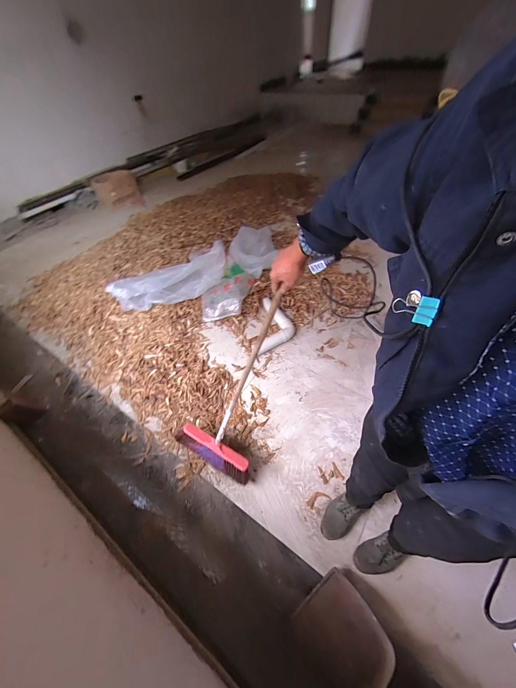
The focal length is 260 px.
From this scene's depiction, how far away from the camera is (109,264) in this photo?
7.235 ft

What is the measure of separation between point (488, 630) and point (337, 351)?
3.870ft

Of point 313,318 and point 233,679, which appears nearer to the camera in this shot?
point 233,679

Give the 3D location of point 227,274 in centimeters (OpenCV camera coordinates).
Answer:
(-22.6, -51.2, 192.3)

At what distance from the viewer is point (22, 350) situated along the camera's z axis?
1.68 m

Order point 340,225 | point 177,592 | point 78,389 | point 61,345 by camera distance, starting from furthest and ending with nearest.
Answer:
point 61,345
point 78,389
point 177,592
point 340,225

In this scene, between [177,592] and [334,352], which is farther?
[334,352]

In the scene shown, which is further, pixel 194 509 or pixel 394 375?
pixel 194 509

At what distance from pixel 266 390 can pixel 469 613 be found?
1.09m

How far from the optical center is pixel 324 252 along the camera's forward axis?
21.48 inches

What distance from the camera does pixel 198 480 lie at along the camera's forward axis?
3.923 feet

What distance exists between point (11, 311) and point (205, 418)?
182.0cm

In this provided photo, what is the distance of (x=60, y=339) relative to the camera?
1.78 metres

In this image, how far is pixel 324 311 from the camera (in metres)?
1.77

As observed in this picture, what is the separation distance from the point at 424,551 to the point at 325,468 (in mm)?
564

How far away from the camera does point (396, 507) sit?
1072 mm

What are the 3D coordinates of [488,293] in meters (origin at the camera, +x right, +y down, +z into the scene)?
(0.174, -0.038, 0.196)

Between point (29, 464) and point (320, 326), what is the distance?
5.339ft

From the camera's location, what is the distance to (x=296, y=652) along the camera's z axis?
2.720 feet

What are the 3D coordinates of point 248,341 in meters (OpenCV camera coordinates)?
(-0.059, -0.015, 1.651)

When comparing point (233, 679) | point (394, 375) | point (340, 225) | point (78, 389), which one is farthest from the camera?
point (78, 389)

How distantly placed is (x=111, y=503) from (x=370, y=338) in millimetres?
1608

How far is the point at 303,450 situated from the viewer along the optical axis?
1.25 meters
